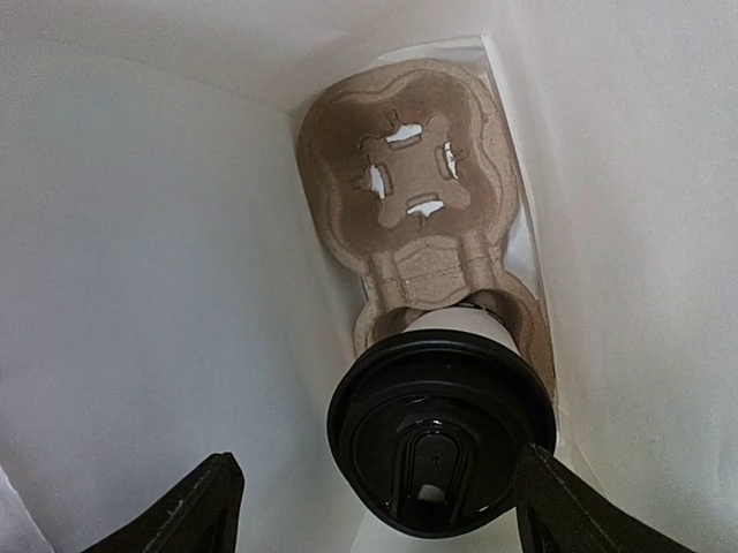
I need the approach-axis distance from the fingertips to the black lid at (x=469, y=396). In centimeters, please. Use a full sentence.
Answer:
The gripper's remaining advance to be level with the black lid at (x=469, y=396) is 4.1 centimeters.
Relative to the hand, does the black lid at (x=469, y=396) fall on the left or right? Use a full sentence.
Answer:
Compared with the jaws, the black lid at (x=469, y=396) is off to the right.
